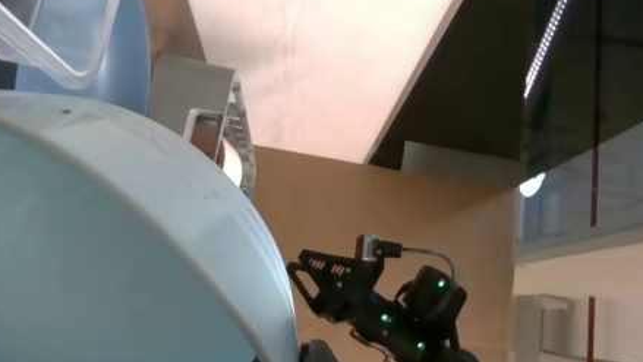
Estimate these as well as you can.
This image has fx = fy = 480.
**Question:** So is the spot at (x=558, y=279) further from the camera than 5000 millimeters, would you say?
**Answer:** no

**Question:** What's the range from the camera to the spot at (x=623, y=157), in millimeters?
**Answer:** about 2103 millimeters

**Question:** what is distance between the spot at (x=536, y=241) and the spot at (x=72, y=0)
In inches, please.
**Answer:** about 103.4 inches

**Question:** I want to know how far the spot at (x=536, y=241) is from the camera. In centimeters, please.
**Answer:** about 251.1 centimeters

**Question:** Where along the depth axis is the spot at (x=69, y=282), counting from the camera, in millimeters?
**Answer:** about 132 millimeters

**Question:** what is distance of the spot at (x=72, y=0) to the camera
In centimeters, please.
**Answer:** about 21.9 centimeters

